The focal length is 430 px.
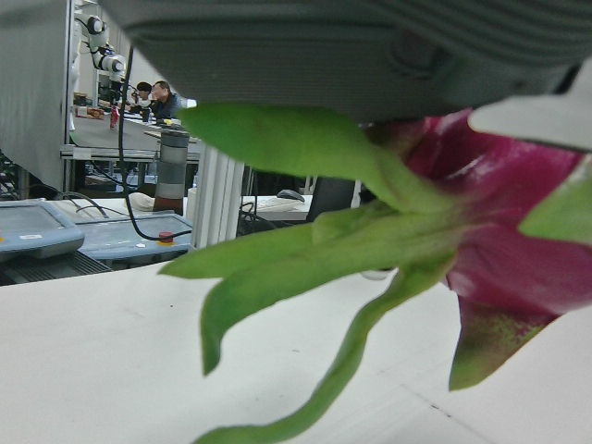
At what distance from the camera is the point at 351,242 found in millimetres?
119

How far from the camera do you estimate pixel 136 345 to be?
0.416 m

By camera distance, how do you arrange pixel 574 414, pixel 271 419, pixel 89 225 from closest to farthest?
pixel 271 419
pixel 574 414
pixel 89 225

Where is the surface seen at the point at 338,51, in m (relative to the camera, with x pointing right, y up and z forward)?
(0.007, 0.029, 0.074)

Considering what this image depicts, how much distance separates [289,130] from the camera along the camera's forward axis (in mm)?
90

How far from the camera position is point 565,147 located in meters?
0.087

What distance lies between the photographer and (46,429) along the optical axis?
0.301 metres

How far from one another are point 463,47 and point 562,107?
0.026 metres

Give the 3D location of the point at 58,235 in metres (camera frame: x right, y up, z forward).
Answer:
(-0.345, -0.022, 0.617)

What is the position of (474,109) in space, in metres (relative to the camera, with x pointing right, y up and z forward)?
(0.037, 0.023, 0.088)

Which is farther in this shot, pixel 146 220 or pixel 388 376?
pixel 146 220

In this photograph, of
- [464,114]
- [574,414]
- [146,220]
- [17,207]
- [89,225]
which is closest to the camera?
[464,114]

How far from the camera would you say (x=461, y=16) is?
0.207ft

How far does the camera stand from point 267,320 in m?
0.506

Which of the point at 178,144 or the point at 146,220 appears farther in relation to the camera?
the point at 178,144

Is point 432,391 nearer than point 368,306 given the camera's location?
No

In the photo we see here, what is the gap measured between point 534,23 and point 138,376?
1.286 ft

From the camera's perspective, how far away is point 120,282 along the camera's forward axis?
21.29 inches

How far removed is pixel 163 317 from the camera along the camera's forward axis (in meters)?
0.474

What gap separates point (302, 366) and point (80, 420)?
199 millimetres

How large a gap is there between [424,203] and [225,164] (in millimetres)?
513

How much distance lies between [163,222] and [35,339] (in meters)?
0.593

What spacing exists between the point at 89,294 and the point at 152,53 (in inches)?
19.08
